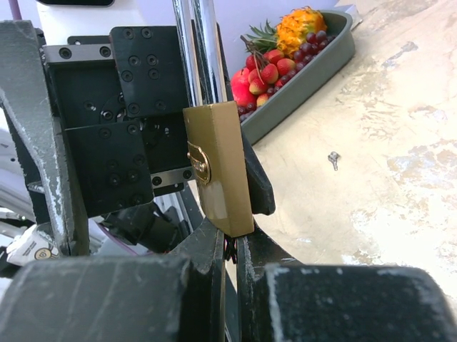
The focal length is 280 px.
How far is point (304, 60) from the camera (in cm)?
53.7
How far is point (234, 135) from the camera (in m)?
0.092
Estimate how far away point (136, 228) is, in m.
0.483
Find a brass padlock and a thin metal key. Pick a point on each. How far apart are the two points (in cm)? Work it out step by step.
Brass padlock: at (215, 142), depth ≈ 9.0 cm
Thin metal key: at (333, 156), depth ≈ 41.5 cm
Difference in the image plane ≈ 15.4 cm
Depth difference = 41.5 − 9.0 = 32.5 cm
Total distance = √(difference in the image plane² + depth difference²) = √(15.4² + 32.5²) = 36.0 cm
